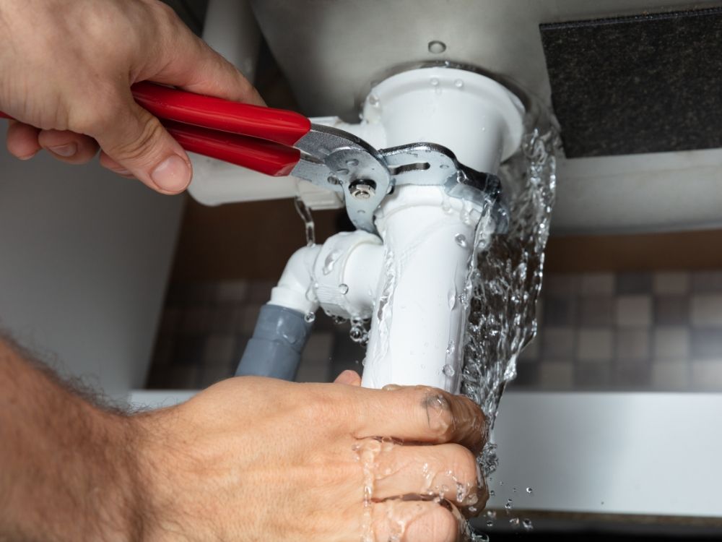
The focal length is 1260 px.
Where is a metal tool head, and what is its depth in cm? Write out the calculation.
Position in the image: (388, 172)
Opposite edges: (299, 160), (500, 189)
Span in pixels = √((500 - 299)² + (189 - 160)²) = 203 px
True span ≈ 9.6 cm
Distance from the camera = focal length × true span / span in pixels = 1260 × 9.6 / 203 = 59.6 cm
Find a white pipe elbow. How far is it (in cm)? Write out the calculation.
Position in the image: (297, 282)
Opposite edges: (290, 308), (307, 246)
Span in pixels = √((307 - 290)² + (308 - 246)²) = 64 px
True span ≈ 3.3 cm
Distance from the camera = focal length × true span / span in pixels = 1260 × 3.3 / 64 = 65.0 cm
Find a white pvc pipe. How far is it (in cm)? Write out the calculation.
Position in the image: (420, 290)
Opposite edges: (410, 384), (432, 187)
Span in pixels = √((432 - 410)² + (384 - 187)²) = 198 px
True span ≈ 9.1 cm
Distance from the camera = focal length × true span / span in pixels = 1260 × 9.1 / 198 = 57.9 cm
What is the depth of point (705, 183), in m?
0.71
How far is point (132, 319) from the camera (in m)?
0.84
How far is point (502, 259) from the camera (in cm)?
65.6
